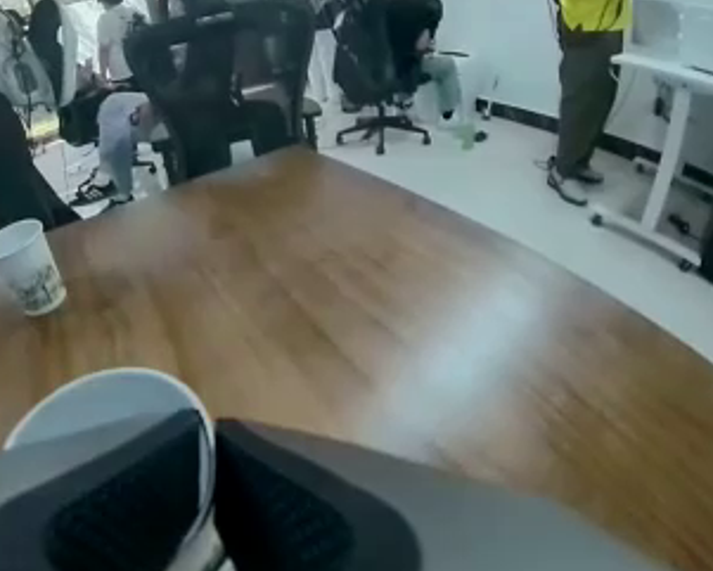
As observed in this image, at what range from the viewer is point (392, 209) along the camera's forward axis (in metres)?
0.449

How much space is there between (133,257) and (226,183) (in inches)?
8.18

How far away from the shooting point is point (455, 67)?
243.3 centimetres

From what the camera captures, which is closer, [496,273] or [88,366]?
[88,366]

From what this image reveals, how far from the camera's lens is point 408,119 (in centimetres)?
268.4

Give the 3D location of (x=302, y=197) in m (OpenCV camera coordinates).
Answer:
(-0.069, -0.117, 0.473)

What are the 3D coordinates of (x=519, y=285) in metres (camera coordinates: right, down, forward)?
(0.152, 0.002, 0.350)

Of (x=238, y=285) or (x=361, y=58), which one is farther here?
(x=361, y=58)

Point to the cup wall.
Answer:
(114, 411)

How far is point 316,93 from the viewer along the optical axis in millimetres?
3422

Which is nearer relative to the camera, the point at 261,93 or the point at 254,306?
the point at 254,306

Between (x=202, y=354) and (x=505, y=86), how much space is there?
3264mm

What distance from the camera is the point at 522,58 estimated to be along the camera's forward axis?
8.303 ft

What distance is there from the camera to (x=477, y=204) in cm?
192.7

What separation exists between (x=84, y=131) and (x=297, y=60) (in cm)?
191.8

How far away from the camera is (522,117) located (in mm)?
2807

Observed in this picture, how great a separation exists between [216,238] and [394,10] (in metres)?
2.187

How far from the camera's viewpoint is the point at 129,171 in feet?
5.408
